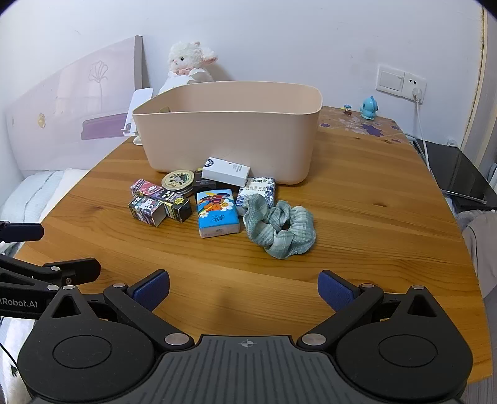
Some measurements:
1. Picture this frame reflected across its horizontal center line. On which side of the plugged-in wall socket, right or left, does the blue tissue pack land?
Left.
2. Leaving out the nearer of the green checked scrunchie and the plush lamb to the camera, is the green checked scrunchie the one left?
No.
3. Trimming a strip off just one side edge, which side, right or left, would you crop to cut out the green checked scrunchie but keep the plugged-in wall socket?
Left.
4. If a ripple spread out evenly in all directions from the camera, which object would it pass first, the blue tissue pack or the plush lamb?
The blue tissue pack.
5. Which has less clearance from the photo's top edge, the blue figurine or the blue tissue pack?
The blue figurine.
